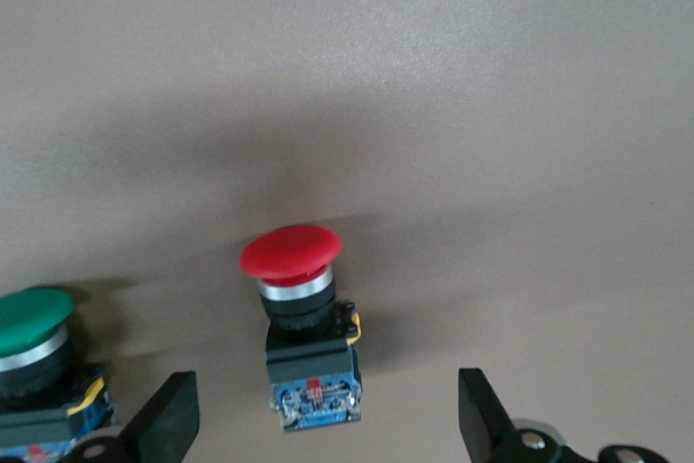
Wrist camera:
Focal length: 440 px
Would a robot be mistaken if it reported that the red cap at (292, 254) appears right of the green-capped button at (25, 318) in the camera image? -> No.
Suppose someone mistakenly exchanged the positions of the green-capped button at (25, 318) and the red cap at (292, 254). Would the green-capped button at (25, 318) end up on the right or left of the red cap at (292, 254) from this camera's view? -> Right.
